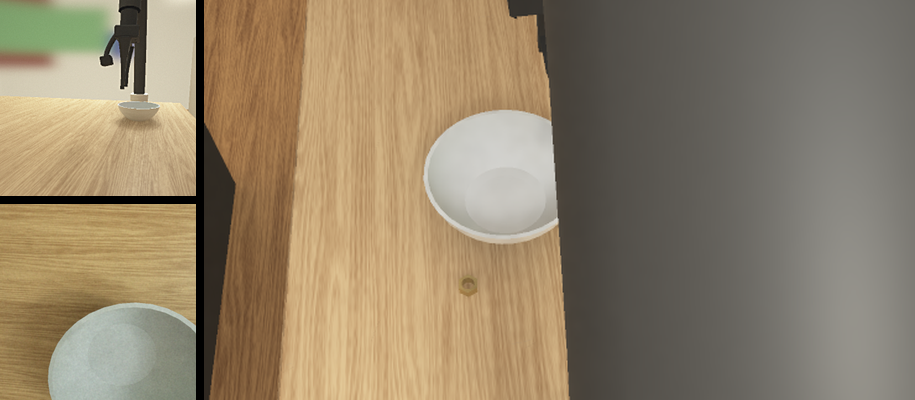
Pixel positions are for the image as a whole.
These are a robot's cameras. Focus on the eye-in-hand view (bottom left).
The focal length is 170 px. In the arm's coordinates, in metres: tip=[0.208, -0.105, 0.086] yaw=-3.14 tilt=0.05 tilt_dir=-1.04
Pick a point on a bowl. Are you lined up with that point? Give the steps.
Bowl: pixel (132, 376)
Spot straight below the gripper: (105, 318)
Error right in the image ≈ 0.029 m
Error up in the image ≈ -0.059 m
Image right, in the arm's axes = (cos(yaw), sin(yaw)) = (cos(-3.14), sin(-3.14)) = (-1.000, -0.002)
Image up, in the arm's axes = (-sin(yaw), cos(yaw)) = (0.002, -1.000)
Move = error right × image right + error up × image up = 0.029 × (-1.000, -0.002) + (-0.059) × (0.002, -1.000) = (-0.029, 0.059) m
Target = tip + move = (0.208, -0.105) + (-0.029, 0.059) = (0.179, -0.046) m
Length of the move = √((-0.029)² + 0.059²) = 0.066 m
Lined up (within 0.02 m)? 0.066 ≥ 0.02, so no
